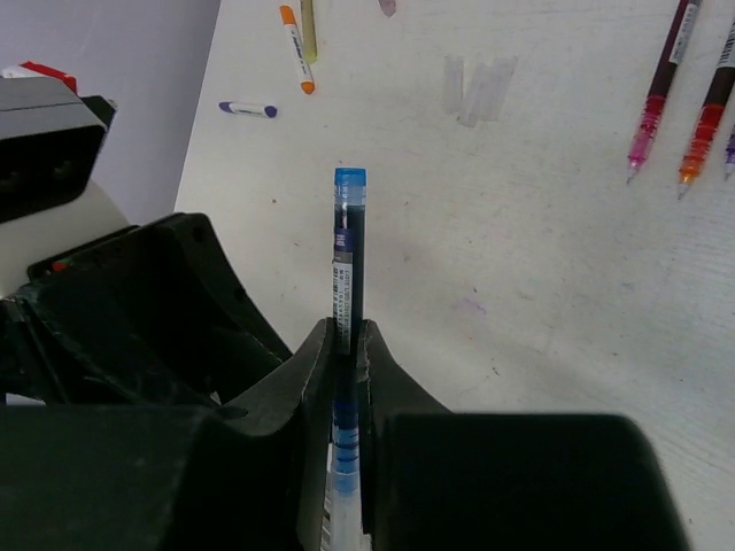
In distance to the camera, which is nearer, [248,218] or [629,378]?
[629,378]

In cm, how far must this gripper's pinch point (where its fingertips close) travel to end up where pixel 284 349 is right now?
6.0

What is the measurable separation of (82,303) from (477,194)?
253mm

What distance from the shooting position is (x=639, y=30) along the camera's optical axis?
0.837 feet

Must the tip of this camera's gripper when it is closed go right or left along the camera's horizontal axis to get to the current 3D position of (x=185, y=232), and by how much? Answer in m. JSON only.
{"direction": "left", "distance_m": 0.071}

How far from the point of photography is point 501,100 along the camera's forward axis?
311 mm

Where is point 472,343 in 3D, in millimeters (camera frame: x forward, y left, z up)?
(313, -73, -43)

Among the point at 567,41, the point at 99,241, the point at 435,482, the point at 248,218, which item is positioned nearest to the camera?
the point at 435,482

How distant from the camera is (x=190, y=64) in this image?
669 millimetres

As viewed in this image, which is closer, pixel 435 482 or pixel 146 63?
pixel 435 482

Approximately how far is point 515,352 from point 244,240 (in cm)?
35.2

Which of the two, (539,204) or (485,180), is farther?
(485,180)

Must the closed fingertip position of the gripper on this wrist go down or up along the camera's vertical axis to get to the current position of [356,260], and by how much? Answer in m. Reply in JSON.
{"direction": "up", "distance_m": 0.023}

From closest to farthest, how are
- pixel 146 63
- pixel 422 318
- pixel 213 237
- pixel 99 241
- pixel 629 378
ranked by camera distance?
pixel 99 241 < pixel 213 237 < pixel 629 378 < pixel 422 318 < pixel 146 63

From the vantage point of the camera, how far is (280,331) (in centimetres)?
46.6

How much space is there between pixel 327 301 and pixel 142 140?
1.459 ft

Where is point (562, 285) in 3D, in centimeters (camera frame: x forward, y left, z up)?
(27.4, -11.9, -0.2)

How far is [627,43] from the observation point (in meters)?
0.259

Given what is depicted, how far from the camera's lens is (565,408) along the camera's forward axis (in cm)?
26.7

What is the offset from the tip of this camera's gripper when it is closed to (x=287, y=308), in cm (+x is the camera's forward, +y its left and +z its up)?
(31.2, 7.6, -1.0)

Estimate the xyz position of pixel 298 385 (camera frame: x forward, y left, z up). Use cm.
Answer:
(9.3, 1.4, -2.1)

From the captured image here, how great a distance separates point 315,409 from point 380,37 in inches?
15.35

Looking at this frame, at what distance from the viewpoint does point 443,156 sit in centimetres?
34.2

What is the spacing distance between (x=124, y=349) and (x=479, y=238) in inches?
9.28

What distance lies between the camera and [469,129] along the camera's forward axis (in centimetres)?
32.8

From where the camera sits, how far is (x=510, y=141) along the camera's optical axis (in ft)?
1.001
